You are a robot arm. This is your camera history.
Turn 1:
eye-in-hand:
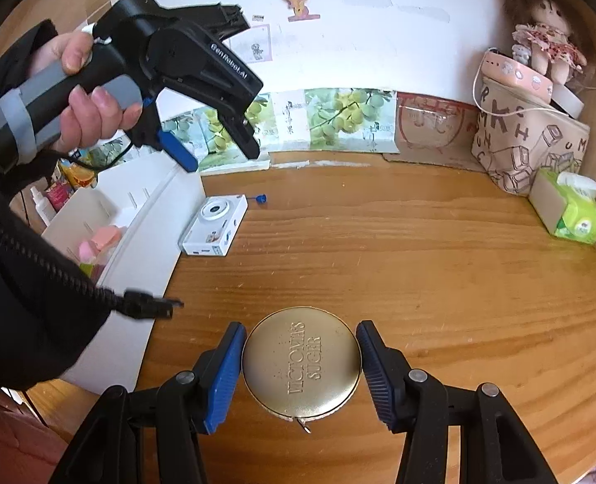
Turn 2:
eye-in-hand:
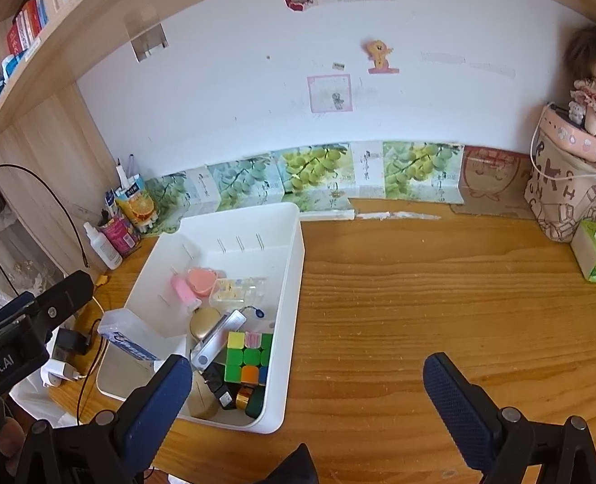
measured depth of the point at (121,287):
0.51 metres.
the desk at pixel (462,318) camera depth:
0.31 metres.
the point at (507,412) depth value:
0.05 metres.
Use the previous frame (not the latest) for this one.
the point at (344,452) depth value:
0.13 metres.
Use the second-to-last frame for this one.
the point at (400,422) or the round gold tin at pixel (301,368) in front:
The point at (400,422).
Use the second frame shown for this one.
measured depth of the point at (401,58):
0.36 metres.
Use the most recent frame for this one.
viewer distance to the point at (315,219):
0.51 metres.
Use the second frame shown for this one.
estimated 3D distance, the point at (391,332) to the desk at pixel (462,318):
0.10 metres.
